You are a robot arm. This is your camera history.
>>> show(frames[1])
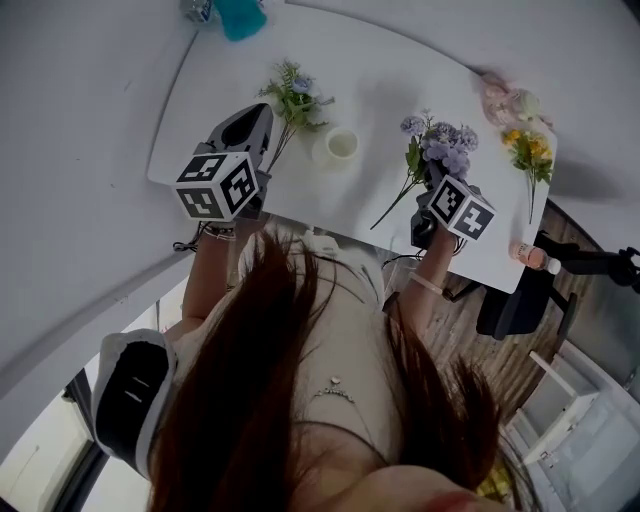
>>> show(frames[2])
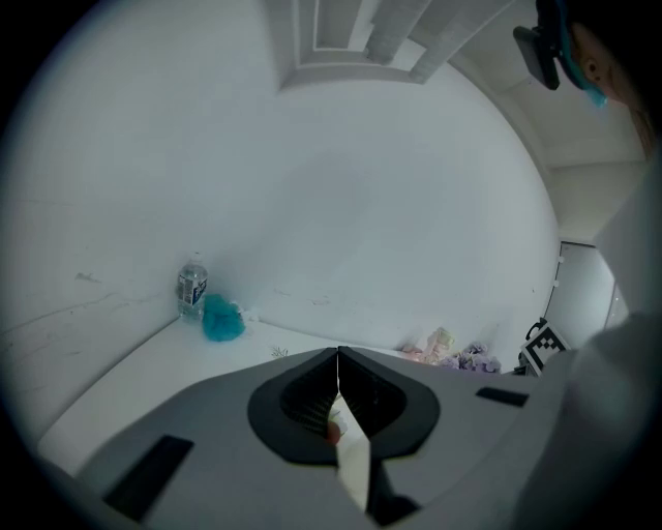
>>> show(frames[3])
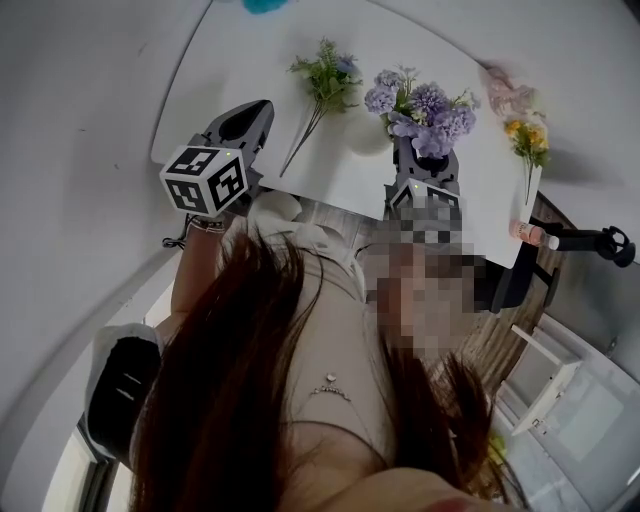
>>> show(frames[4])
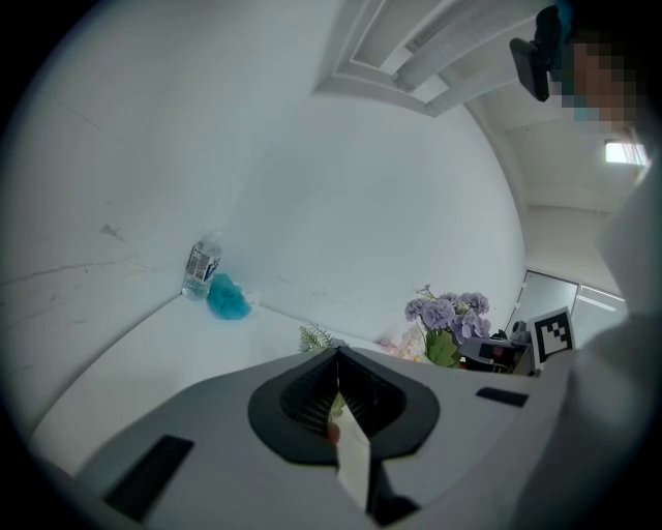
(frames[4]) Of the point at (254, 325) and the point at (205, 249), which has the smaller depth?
The point at (205, 249)
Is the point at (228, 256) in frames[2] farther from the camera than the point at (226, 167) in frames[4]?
Yep
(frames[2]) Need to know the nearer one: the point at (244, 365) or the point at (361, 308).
The point at (244, 365)
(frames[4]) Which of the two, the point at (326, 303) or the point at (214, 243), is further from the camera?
The point at (326, 303)
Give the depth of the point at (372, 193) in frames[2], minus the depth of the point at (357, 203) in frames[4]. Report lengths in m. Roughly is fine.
-0.07 m
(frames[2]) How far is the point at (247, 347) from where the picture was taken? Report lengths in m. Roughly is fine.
0.36 m
